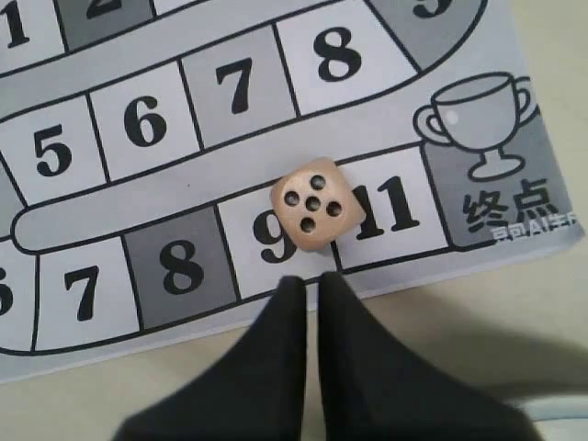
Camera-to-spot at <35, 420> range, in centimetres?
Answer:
21.1
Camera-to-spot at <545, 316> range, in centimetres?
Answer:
17.9
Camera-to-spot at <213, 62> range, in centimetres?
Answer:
20.5
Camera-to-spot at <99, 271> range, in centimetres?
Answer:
20.9
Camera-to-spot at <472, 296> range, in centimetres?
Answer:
18.3
